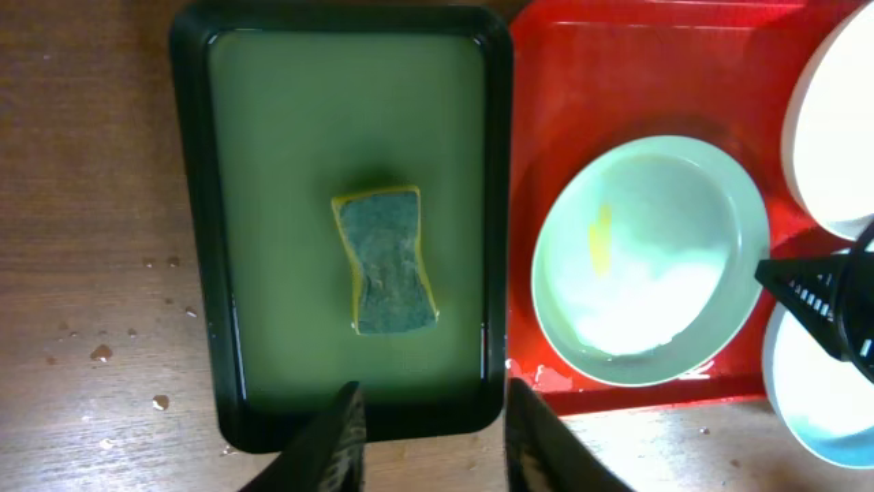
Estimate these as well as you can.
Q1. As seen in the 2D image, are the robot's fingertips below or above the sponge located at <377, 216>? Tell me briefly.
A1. In the 2D image, the robot's fingertips are below the sponge located at <377, 216>.

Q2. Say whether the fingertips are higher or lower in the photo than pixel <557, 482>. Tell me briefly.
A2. The fingertips are higher in the photo.

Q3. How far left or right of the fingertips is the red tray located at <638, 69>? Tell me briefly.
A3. Around 0.139m to the right.

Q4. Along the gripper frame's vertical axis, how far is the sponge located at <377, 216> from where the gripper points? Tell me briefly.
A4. The gripper should go 0.033m down.

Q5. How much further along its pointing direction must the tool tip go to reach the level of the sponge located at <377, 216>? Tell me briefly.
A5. Still 0.187m.

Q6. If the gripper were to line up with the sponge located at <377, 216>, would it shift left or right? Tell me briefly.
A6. Left for the sponge located at <377, 216>.

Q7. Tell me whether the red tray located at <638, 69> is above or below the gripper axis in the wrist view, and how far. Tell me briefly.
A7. Approximately 0.048m up.

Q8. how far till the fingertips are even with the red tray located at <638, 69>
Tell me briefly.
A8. The red tray located at <638, 69> is 0.261m ahead.

